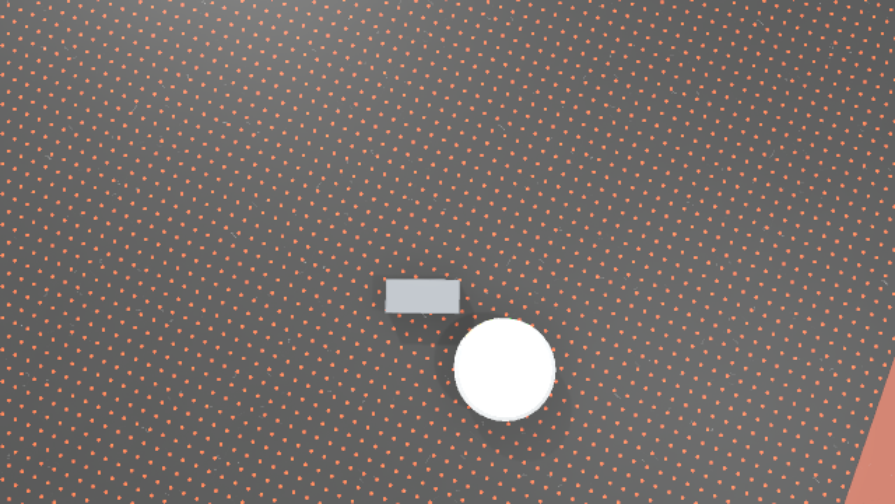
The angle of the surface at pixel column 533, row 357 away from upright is 90 deg.
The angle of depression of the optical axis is 84 deg.
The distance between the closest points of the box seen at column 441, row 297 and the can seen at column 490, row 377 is 1.7 cm.
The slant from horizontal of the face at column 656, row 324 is 0 deg.
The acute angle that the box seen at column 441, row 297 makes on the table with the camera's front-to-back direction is 89 deg.
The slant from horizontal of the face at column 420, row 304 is 0 deg.
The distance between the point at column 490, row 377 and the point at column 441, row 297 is 7.9 cm.
